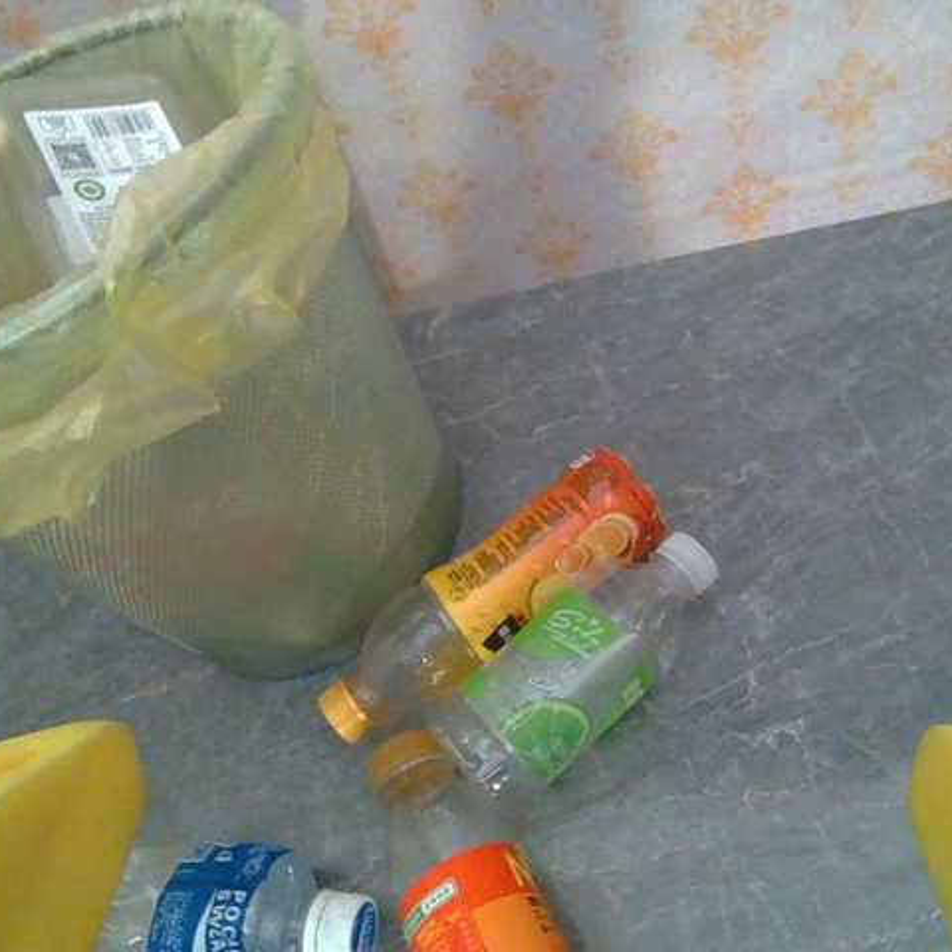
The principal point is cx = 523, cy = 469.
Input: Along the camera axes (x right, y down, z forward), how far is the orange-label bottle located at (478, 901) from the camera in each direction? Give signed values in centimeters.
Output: [-1.8, 17.3, 30.8]
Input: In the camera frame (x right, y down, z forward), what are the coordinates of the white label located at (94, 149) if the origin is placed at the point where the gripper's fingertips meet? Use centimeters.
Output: [-20.2, -18.5, 26.7]
